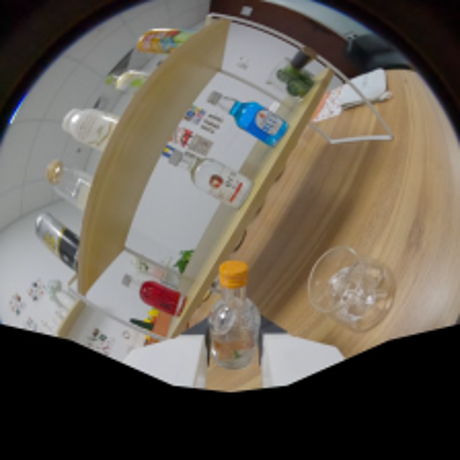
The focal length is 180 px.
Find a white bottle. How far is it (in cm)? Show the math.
Pixel: (212, 177)
Edges: (200, 187), (215, 160)
Apparent span = sqrt((215 - 200)^2 + (187 - 160)^2) = 31 px
True span: about 3.4 cm
Depth = focal length * true span / apparent span = 180 * 3.4 / 31 = 19.7 cm
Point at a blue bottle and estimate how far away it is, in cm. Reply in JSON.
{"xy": [255, 118], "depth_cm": 16.8}
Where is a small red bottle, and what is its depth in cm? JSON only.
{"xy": [161, 298], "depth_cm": 22.7}
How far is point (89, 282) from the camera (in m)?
0.217
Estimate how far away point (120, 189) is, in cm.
22.1
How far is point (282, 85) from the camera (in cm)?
16.4
